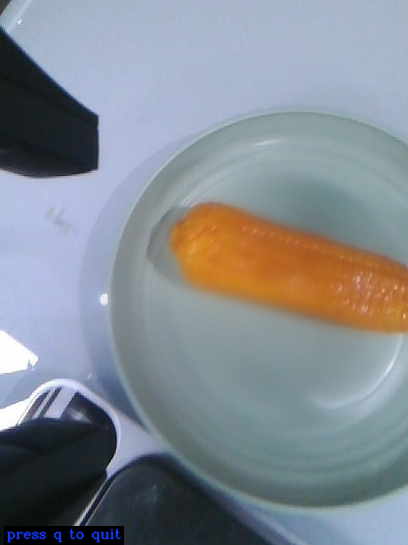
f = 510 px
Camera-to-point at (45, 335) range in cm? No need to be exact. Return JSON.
{"value_cm": 28}
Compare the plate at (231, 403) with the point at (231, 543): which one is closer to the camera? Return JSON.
{"value": "point at (231, 543)"}
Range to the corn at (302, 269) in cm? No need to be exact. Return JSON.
{"value_cm": 23}
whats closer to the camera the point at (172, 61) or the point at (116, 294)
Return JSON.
{"value": "point at (116, 294)"}
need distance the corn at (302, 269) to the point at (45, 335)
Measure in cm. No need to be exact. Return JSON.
{"value_cm": 14}
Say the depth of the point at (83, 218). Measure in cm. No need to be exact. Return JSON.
{"value_cm": 29}
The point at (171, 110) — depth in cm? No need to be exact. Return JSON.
{"value_cm": 29}
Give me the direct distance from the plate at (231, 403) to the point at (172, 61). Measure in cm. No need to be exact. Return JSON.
{"value_cm": 19}
